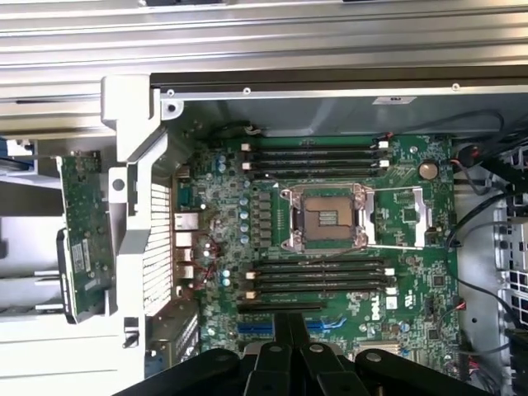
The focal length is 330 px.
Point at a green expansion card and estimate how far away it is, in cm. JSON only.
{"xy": [83, 242], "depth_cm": 30.9}
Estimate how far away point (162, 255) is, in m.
0.296
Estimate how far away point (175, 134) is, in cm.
24.8
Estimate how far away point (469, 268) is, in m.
0.368
